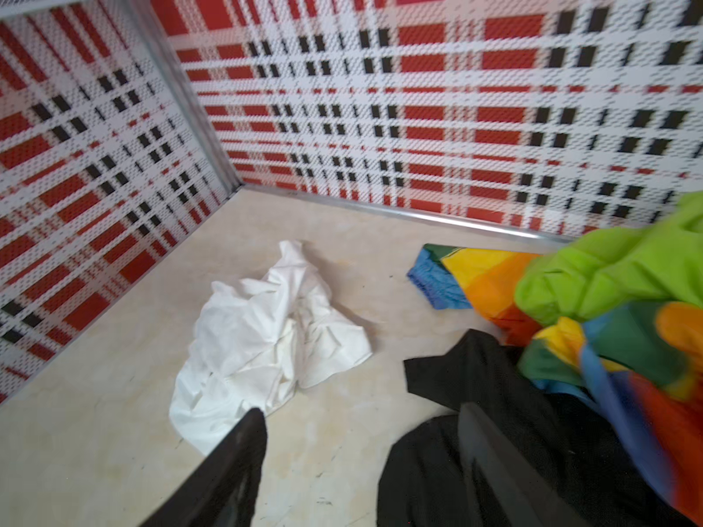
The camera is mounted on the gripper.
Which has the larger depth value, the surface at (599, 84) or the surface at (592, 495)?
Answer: the surface at (599, 84)
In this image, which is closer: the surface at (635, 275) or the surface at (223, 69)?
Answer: the surface at (635, 275)
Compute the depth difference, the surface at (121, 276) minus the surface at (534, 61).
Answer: ~11.8in
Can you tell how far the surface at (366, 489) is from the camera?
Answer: ~12.2in
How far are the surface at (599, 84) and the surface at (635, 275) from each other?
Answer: ~10.1in
